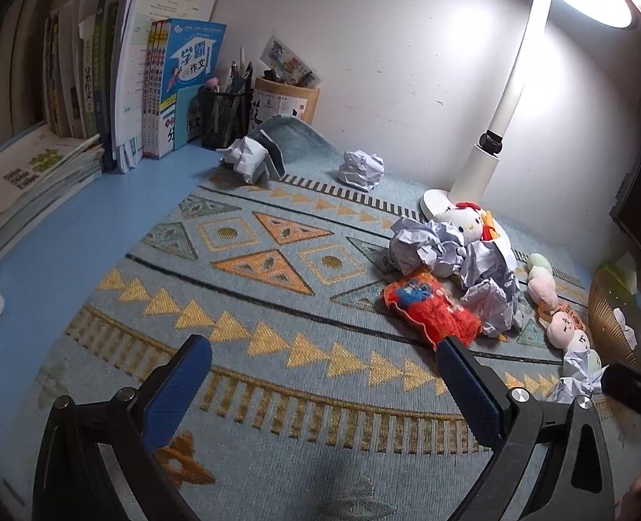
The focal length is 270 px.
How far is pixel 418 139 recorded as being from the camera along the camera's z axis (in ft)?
1.239

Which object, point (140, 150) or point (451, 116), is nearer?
point (140, 150)

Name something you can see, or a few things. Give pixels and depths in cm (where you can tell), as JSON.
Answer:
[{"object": "round holder", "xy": [286, 103], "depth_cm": 30.5}, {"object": "patterned blue mat", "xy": [247, 283], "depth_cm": 19.7}, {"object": "red plush", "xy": [430, 309], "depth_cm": 18.6}, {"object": "mesh pen cup", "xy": [225, 116]}]

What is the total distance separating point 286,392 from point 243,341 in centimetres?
4.3

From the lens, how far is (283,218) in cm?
26.7

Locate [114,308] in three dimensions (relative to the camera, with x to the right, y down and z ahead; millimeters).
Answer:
(-146, 34, 147)

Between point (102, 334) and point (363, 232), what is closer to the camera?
point (102, 334)

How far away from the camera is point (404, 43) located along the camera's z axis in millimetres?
285

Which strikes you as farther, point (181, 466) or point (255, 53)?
point (255, 53)

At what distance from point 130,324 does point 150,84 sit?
0.987 feet

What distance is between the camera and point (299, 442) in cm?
12.1

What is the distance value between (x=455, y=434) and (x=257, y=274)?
18.8cm

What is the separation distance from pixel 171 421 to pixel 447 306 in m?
0.189

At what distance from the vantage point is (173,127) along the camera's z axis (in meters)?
0.316

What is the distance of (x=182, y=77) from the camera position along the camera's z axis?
0.275 m

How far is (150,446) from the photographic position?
0.050 m

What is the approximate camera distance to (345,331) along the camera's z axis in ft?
0.603

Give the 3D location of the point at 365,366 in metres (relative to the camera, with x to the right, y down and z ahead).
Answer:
(0.030, 0.070, 0.166)
